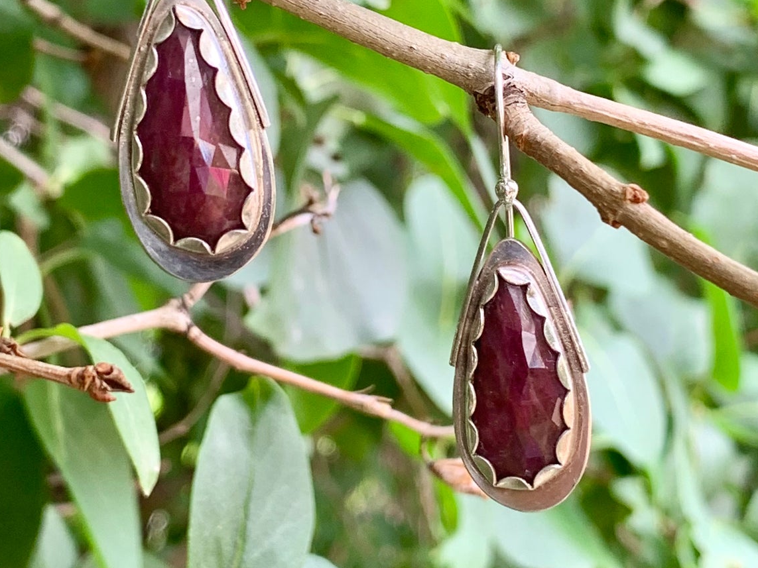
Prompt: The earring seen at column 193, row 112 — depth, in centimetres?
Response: 13.1 cm

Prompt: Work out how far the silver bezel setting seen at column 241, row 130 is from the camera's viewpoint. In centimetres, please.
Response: 13.2 cm

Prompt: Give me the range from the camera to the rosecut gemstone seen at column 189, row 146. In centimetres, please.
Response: 13.1 cm

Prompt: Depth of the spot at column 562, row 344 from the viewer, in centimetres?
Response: 13.7 cm

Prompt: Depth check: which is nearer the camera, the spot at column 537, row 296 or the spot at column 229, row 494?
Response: the spot at column 537, row 296

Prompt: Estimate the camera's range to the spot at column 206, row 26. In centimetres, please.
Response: 13.2 cm

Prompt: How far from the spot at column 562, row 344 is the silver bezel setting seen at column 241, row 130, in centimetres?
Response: 3.7 cm

